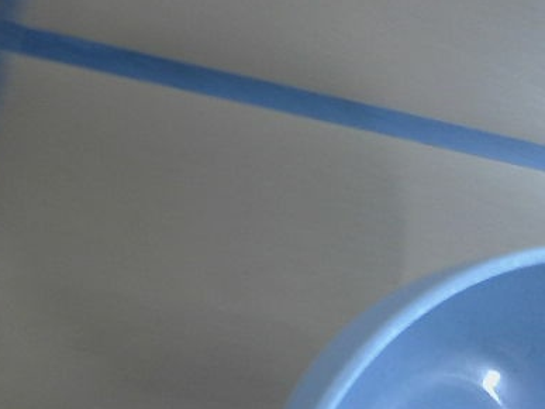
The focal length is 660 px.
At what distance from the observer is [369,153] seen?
0.826 feet

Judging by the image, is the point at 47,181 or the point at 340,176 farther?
the point at 340,176

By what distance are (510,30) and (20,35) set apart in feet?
0.611

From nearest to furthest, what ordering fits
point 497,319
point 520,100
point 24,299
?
point 497,319 → point 24,299 → point 520,100

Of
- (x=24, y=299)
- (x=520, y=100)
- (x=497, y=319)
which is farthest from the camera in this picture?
(x=520, y=100)

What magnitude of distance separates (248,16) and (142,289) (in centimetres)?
10.6

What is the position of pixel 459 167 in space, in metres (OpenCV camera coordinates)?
(0.072, -0.015, 0.262)

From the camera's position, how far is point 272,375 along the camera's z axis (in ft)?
0.805

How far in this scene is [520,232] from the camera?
272 mm

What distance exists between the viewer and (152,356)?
0.233m

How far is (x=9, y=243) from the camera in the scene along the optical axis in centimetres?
21.6

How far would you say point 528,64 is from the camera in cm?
26.8

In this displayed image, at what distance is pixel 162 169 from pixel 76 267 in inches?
1.78

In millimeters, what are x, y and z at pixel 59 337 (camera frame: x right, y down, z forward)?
(-73, 46, 223)

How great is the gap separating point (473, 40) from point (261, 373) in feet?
0.495

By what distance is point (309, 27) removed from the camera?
24.2 centimetres

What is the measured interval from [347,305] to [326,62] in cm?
9.1

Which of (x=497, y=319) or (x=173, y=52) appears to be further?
(x=173, y=52)

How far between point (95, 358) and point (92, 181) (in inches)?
2.45

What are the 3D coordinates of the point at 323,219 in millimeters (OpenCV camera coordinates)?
(19, 5, 248)

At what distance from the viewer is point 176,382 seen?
0.773 feet

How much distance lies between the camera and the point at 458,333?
0.636ft

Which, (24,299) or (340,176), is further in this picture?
(340,176)
